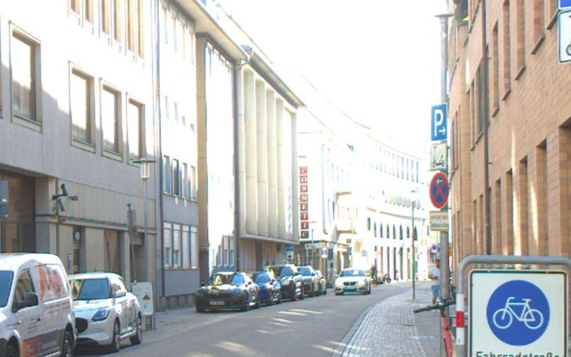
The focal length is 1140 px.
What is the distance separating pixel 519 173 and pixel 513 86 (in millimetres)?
2162

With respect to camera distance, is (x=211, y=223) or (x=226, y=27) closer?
(x=211, y=223)

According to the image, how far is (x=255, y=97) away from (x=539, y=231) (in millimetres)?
41498

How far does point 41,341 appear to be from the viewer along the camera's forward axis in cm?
1628

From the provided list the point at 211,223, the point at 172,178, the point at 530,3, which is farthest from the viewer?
the point at 211,223

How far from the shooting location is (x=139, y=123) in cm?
4015

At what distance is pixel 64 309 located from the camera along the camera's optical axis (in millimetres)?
17481

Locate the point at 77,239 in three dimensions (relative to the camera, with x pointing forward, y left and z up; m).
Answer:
(32.26, 5.93, -1.63)

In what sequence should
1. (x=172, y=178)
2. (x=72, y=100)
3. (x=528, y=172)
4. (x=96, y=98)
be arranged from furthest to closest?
(x=172, y=178), (x=96, y=98), (x=72, y=100), (x=528, y=172)

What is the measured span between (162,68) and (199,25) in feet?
25.8

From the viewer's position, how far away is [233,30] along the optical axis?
61124 mm

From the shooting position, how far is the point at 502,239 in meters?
30.6

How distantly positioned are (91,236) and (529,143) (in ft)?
48.0

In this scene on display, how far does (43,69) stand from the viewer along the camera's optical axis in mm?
29142

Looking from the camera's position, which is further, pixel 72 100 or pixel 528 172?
pixel 72 100

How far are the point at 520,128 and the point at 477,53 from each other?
12.1m

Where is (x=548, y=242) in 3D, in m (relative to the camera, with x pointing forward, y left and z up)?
(21.65, -4.77, -1.14)

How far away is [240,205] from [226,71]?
6612 mm

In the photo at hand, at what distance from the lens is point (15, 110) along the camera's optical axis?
26741 millimetres

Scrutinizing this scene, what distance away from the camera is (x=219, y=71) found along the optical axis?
54.8m

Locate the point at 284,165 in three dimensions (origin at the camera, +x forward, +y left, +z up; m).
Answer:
(73.02, 0.08, 0.76)

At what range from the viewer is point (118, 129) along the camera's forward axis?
37215mm
